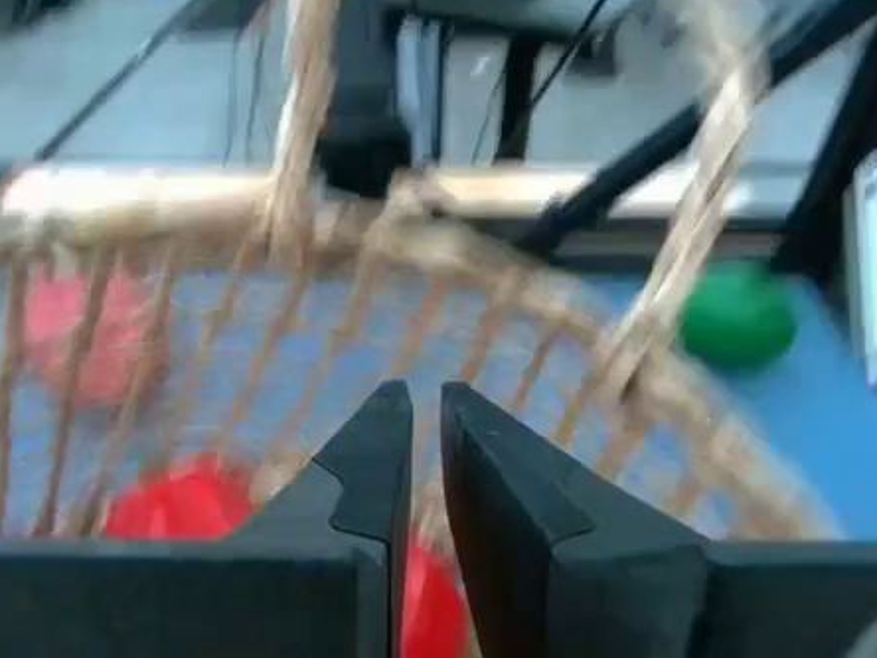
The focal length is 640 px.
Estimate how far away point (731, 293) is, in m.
0.41
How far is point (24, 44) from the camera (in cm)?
363.9
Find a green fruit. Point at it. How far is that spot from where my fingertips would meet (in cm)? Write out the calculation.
Where the fingertips would meet: at (423, 420), depth ≈ 11.0 cm
Green fruit: at (739, 325), depth ≈ 40.5 cm
Ahead = object depth − fingertip depth = 40.5 − 11.0 = 29.5 cm
Right of the fingertips ≈ 22.9 cm
Down from the fingertips ≈ -0.8 cm
Distance = √(ahead² + right² + down²) = √(29.5² + 22.9² + (-0.8)²) = 37.4 cm
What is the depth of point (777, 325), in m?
0.40
